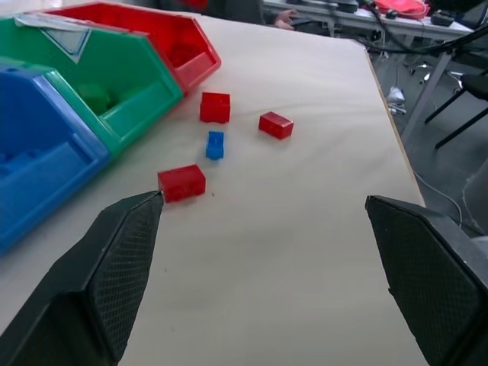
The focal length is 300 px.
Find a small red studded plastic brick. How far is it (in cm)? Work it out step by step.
Pixel: (216, 104)
Endpoints: (201, 107), (229, 108)
Span in the image = √((229 - 201)² + (108 - 107)²) = 28 px
True span ≈ 3.0 cm
Distance = focal length · true span / span in the image = 300 · 3.0 / 28 = 32.1 cm
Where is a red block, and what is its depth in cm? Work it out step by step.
Pixel: (180, 183)
Endpoints: (159, 188), (205, 178)
Span in the image = √((205 - 159)² + (188 - 178)²) = 47 px
True span ≈ 3.5 cm
Distance = focal length · true span / span in the image = 300 · 3.5 / 47 = 22.3 cm
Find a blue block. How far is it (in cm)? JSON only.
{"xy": [216, 136], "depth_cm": 28.0}
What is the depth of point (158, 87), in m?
0.28
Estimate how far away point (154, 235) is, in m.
0.09
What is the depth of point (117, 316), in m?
0.07
